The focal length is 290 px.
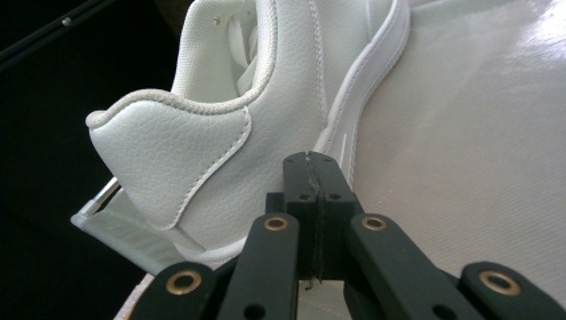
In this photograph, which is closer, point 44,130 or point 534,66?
point 534,66

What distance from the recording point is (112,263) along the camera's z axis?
3.663 feet

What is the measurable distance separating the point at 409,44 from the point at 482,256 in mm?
162

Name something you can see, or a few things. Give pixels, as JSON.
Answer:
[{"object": "white shoe", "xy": [220, 140]}]

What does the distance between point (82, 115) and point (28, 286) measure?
1.917 ft

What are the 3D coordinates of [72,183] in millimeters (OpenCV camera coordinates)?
(-723, 84, 994)

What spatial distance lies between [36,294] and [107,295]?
22.6 centimetres

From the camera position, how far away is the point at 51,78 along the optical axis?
893 mm

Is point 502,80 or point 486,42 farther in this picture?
point 486,42

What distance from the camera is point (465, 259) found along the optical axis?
11.2 centimetres

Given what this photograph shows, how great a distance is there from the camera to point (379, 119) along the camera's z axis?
0.184m

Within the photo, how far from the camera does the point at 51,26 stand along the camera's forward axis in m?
0.860

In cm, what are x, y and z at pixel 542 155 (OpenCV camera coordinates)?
(11.0, -0.2, 12.1)

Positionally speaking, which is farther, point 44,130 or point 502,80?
point 44,130

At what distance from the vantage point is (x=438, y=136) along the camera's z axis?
15.4 cm

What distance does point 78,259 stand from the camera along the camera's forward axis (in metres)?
1.031

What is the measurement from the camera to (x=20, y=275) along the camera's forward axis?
926 mm

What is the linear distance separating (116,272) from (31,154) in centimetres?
53.4
